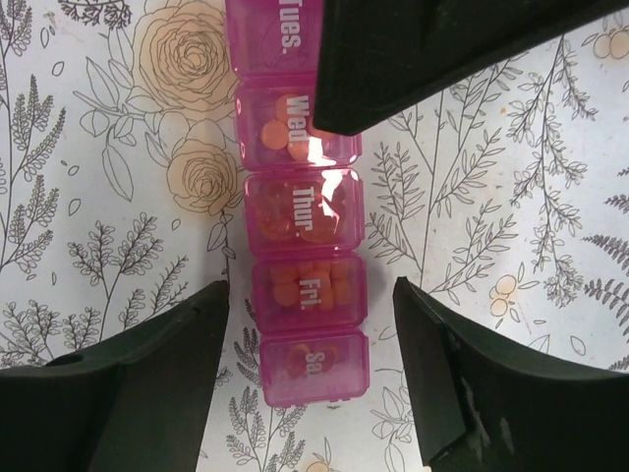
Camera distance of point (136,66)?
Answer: about 5.3 inches
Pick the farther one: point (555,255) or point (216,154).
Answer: point (555,255)
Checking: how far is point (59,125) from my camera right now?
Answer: about 5.3 inches
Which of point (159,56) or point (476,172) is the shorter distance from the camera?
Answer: point (159,56)
